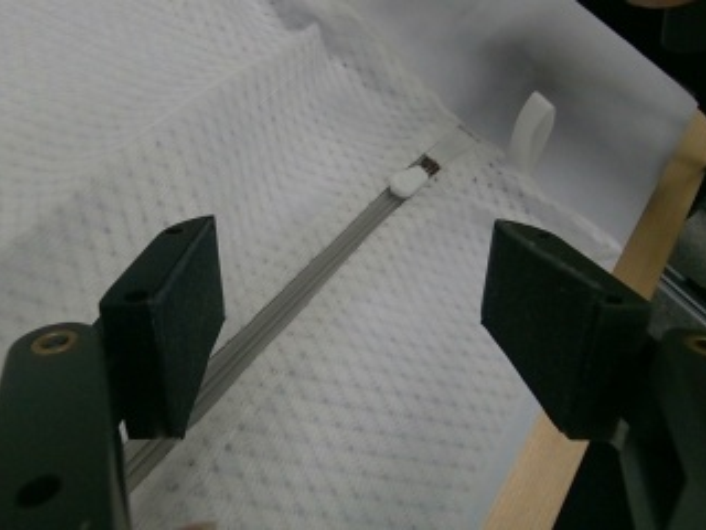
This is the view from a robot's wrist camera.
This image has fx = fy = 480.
The photo places point x=451, y=224 at a depth of 20.1 centimetres.
In this photo, of point x=623, y=133 and point x=691, y=122, the one closer to the camera is point x=623, y=133.
distance from point x=623, y=133 to point x=614, y=118 is roughly 1.1 centimetres
The 3D distance between point x=89, y=78 and point x=574, y=444 comes to 23.3 centimetres.
